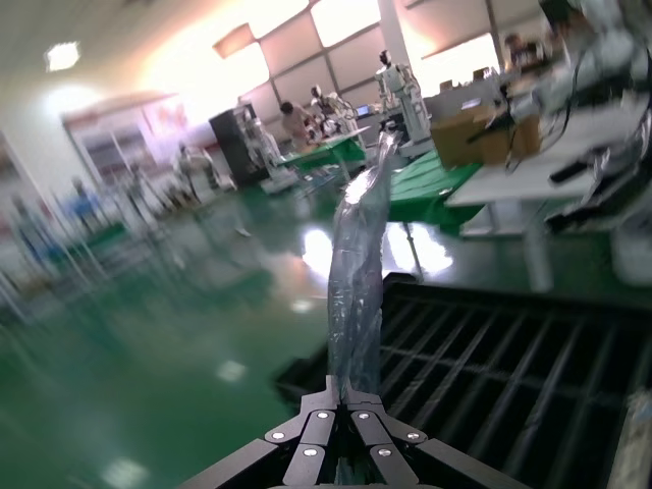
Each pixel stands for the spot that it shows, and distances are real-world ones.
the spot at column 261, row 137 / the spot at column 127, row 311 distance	3.8 m
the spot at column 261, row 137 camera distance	6.8 m
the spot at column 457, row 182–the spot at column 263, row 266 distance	2.5 m
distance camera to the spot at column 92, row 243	6.3 m
